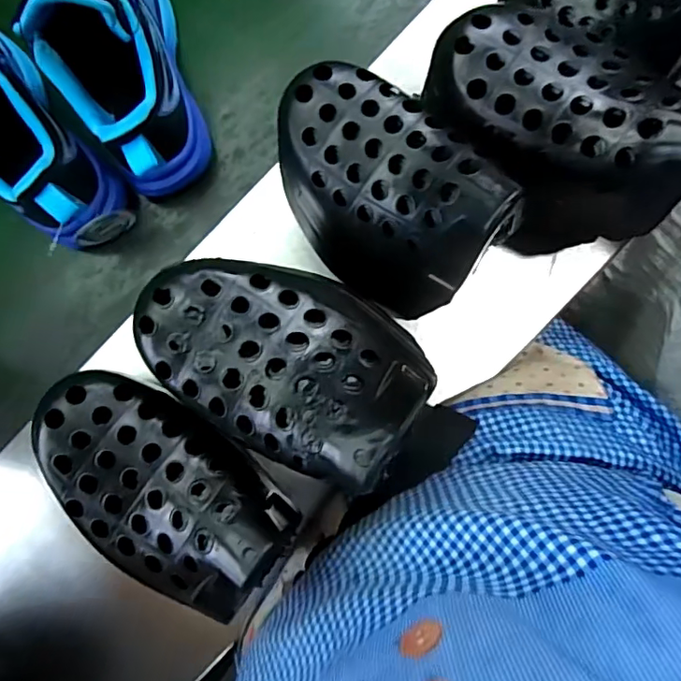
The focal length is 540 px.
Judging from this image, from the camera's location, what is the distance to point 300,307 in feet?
0.851

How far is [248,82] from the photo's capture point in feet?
1.472

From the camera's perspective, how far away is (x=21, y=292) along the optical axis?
45.4cm

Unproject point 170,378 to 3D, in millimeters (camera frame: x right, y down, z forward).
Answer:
(-82, 18, 254)

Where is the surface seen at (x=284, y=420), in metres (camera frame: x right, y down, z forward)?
(-0.025, 0.035, 0.238)

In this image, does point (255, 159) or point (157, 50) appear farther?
point (255, 159)

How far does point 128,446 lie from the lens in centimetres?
26.5

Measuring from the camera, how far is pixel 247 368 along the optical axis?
24.7cm

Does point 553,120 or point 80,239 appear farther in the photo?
point 80,239

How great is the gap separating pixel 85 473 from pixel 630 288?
563mm

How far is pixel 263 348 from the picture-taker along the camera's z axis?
249 millimetres

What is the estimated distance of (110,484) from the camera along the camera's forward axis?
0.265 meters

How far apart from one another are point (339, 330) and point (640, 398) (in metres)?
0.279

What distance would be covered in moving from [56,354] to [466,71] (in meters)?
0.385

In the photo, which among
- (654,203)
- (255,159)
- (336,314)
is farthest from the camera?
(255,159)

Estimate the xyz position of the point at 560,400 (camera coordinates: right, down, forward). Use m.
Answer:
(0.150, 0.041, 0.387)

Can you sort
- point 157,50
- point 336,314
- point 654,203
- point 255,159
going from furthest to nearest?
point 255,159 → point 157,50 → point 654,203 → point 336,314

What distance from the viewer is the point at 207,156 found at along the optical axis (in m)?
0.424

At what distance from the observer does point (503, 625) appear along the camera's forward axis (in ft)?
0.636

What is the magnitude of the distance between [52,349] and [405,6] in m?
0.416

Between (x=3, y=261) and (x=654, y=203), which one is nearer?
(x=654, y=203)

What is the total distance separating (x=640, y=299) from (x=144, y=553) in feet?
1.775
